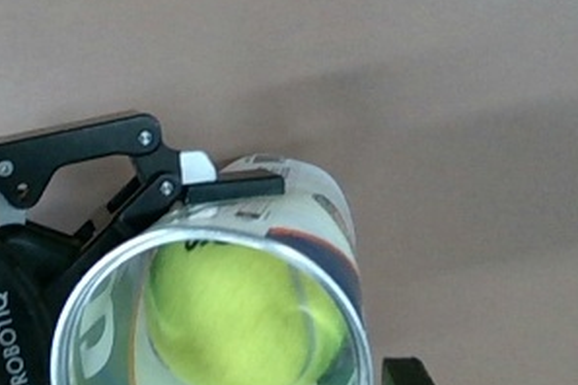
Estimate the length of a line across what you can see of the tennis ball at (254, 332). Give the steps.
Physical span ≈ 6.3 cm
Edges: (148, 279), (327, 368)
Span in the image = sqrt((327 - 148)^2 + (368 - 279)^2) = 200 px
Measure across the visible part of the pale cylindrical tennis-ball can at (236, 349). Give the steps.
Physical span ≈ 8.7 cm
Edges: (52, 376), (364, 332)
Span in the image = sqrt((364 - 52)^2 + (376 - 332)^2) = 315 px
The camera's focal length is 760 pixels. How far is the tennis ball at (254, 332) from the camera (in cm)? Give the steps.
Distance from the camera = focal length * physical span / span in the image = 760 * 6.3 / 200 = 23.9 cm
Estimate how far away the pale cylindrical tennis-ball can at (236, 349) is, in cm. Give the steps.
Distance from the camera = focal length * physical span / span in the image = 760 * 8.7 / 315 = 21.0 cm
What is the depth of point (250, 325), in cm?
23.5
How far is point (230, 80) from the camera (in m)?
0.396
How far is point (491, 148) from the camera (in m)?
0.377
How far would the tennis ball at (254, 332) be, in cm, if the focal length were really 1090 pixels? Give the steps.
Distance from the camera = focal length * physical span / span in the image = 1090 * 6.3 / 200 = 34.3 cm
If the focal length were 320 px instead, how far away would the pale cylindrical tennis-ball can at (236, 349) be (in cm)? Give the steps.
Distance from the camera = focal length * physical span / span in the image = 320 * 8.7 / 315 = 8.8 cm
